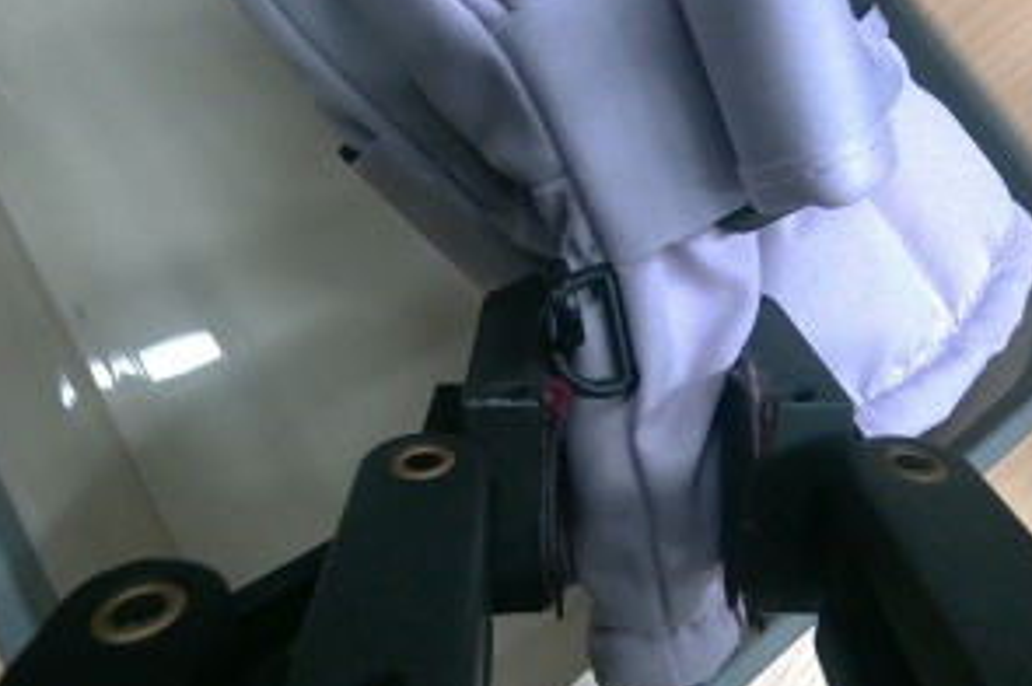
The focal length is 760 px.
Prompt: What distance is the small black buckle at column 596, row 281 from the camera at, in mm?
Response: about 85 mm

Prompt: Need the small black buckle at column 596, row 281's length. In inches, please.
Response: about 0.6 in

